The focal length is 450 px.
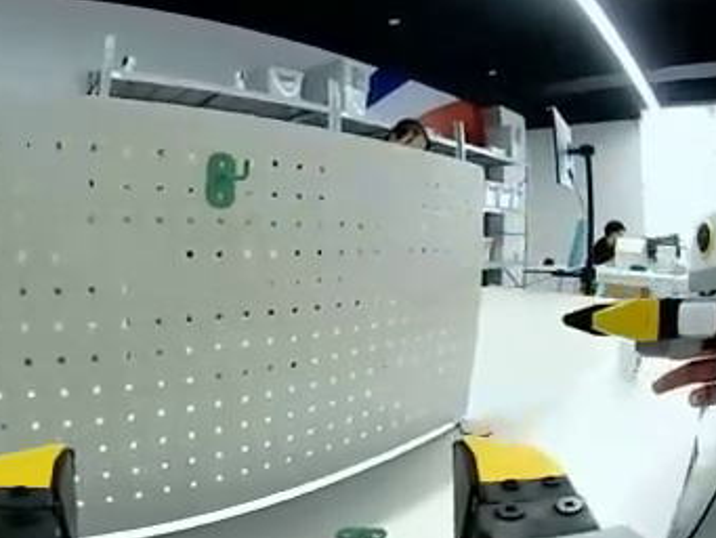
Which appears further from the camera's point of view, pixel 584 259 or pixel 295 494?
pixel 584 259

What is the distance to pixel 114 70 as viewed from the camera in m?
1.819

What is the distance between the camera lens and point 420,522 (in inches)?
15.33

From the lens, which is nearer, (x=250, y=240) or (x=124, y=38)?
(x=250, y=240)

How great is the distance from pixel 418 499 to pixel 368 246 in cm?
27.8

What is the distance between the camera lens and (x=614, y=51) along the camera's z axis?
3.137 m

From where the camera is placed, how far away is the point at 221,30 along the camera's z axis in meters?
2.826

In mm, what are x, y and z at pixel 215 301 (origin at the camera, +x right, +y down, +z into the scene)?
(-114, 27, 344)

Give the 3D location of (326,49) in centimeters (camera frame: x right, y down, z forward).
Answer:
(-20.4, -185.8, 345.9)

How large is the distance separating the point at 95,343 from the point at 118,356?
2.1cm

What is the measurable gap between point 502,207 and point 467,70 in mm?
1519

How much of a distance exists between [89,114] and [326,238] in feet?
0.780

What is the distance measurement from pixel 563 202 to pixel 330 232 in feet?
17.777

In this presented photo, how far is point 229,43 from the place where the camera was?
9.458 ft

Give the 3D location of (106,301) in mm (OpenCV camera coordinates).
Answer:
(-179, 26, 282)

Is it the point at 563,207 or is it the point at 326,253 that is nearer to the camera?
the point at 326,253

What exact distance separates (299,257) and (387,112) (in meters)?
4.026

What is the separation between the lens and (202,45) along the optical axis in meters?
2.735

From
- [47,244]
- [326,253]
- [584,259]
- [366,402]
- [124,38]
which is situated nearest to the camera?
[47,244]

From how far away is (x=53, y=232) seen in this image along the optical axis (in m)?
0.250

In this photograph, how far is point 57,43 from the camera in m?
2.039

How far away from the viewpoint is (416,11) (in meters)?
3.036

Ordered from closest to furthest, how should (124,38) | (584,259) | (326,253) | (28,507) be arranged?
(28,507)
(326,253)
(584,259)
(124,38)
